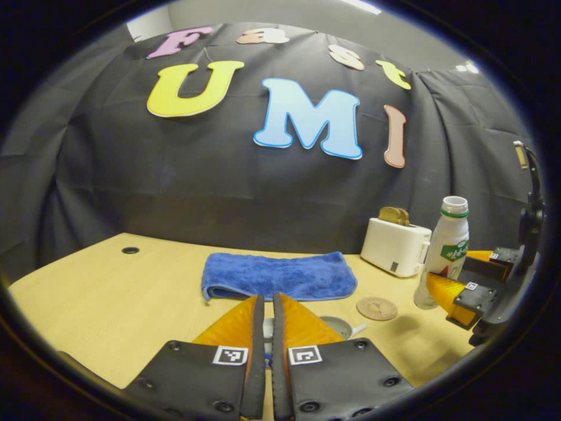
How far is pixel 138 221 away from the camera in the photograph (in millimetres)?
540

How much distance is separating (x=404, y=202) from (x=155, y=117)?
1.017 metres

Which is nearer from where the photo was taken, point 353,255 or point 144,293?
point 144,293

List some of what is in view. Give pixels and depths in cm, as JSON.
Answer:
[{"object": "wooden counter", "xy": [125, 292], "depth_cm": 22.1}]

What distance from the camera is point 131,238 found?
0.512 m

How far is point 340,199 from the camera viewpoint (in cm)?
62.8

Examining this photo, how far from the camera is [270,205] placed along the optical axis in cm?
59.8

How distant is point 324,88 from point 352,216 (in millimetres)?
564

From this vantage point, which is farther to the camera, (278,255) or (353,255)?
(353,255)

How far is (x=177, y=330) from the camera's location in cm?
18.1

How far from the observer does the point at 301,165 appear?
0.589 meters

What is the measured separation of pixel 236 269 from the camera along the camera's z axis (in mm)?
381

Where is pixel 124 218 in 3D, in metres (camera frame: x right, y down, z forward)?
(-0.578, 0.029, 0.522)

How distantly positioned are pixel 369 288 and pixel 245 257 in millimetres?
327

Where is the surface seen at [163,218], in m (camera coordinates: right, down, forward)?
(-0.394, 0.028, 0.553)

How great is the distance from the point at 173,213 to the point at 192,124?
343 millimetres

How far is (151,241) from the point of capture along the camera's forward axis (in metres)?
0.536
